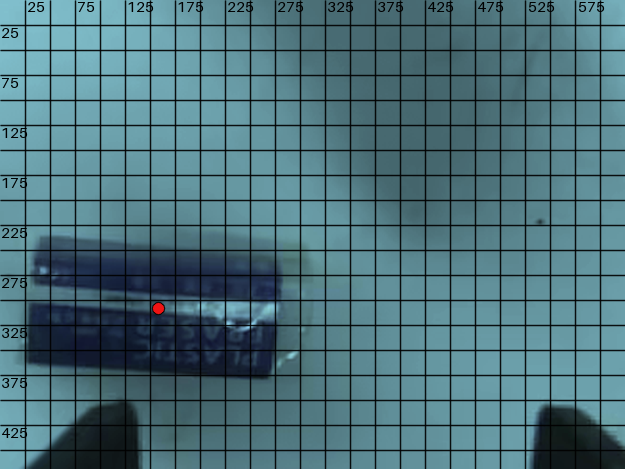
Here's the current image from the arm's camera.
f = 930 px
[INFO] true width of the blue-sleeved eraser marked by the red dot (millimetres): 23
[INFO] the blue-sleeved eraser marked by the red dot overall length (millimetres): 52
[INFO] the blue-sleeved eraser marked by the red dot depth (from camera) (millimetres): 162
